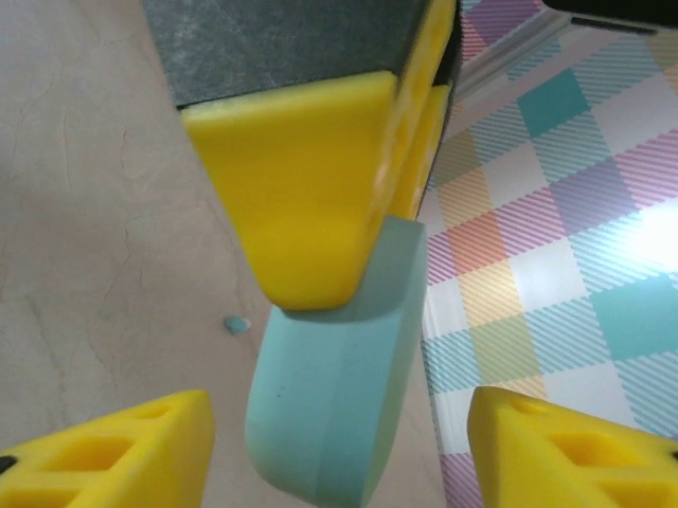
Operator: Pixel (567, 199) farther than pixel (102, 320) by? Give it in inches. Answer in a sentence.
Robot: The additional distance from the camera to pixel (567, 199), beyond pixel (102, 320), is 10.3 in.
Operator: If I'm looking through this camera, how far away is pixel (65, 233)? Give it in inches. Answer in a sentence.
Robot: The camera depth at pixel (65, 233) is 13.6 in.
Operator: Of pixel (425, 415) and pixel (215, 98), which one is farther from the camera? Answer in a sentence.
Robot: When pixel (215, 98) and pixel (425, 415) are compared by camera distance, the farther is pixel (425, 415).
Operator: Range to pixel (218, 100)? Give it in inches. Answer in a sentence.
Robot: The depth of pixel (218, 100) is 2.4 in.
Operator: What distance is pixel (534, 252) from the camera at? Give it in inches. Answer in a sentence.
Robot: Measured from the camera, pixel (534, 252) is 24.2 in away.
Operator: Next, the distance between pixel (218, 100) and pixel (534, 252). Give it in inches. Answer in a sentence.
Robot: Measured point to point, pixel (218, 100) and pixel (534, 252) are 25.0 in apart.
